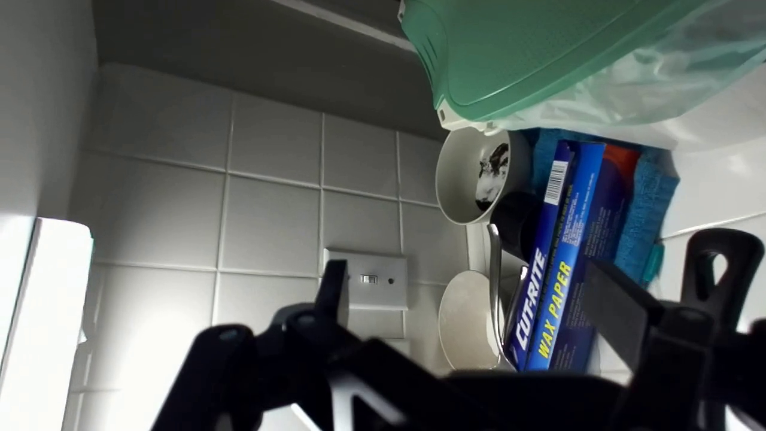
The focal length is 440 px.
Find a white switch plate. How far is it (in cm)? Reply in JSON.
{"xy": [381, 295], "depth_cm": 53.8}
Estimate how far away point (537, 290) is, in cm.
42.5
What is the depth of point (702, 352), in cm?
9.3
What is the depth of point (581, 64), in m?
0.21
